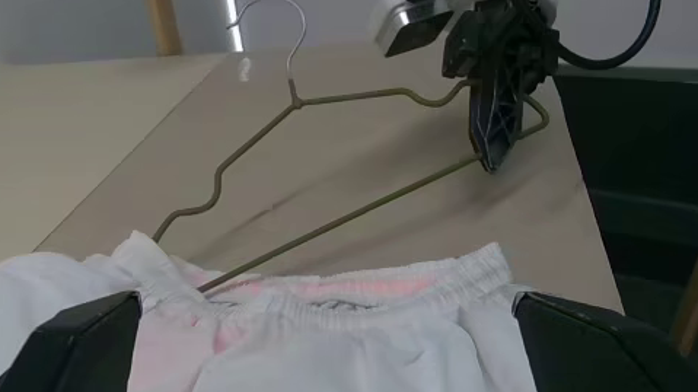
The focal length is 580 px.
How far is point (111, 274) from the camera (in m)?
0.397
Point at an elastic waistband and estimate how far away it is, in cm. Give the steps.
Position in the image: (365, 298)
Opposite edges: (134, 277), (496, 289)
Span in pixels = √((496 - 134)² + (289 - 277)²) = 362 px
Real span ≈ 23.0 cm
Depth = focal length · real span / span in pixels = 580 · 23.0 / 362 = 36.9 cm
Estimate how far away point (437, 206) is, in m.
0.425
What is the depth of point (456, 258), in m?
0.360
